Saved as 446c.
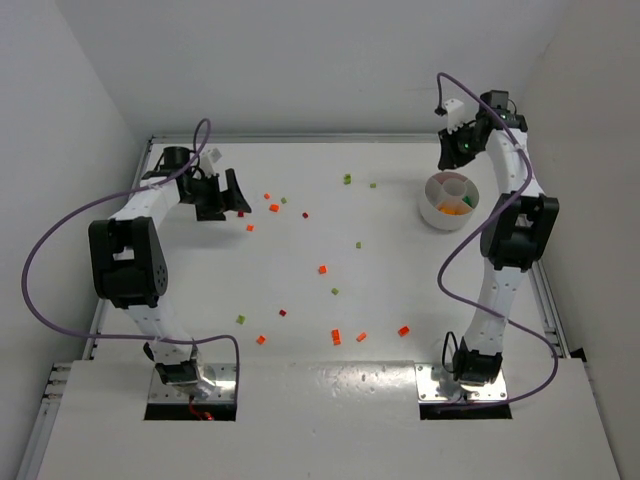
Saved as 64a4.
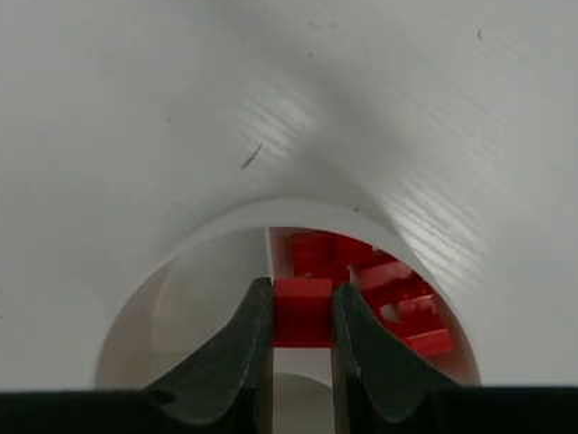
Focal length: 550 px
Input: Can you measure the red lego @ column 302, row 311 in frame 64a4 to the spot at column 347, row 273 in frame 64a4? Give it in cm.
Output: 10.1
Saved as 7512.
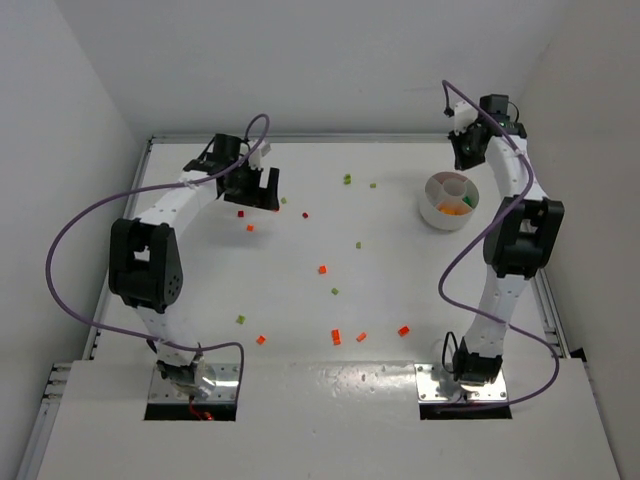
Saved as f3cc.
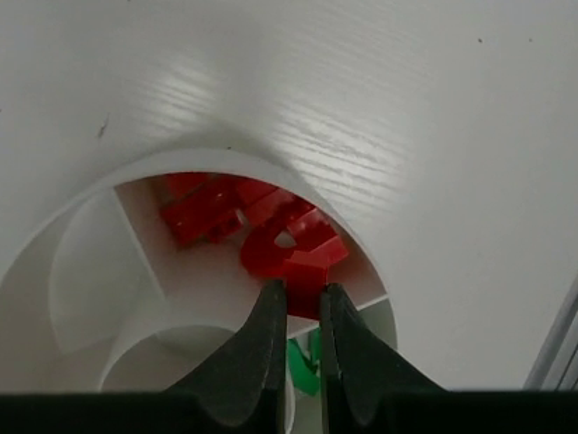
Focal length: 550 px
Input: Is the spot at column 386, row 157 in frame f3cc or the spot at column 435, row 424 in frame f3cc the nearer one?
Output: spot at column 435, row 424 in frame f3cc
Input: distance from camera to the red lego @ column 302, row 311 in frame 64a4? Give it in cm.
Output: 13.8
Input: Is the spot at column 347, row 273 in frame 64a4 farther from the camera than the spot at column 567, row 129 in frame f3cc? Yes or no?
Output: no
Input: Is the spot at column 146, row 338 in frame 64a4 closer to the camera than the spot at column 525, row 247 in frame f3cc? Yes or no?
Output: yes
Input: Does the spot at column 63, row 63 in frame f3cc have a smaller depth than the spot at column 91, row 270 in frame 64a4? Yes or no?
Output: yes
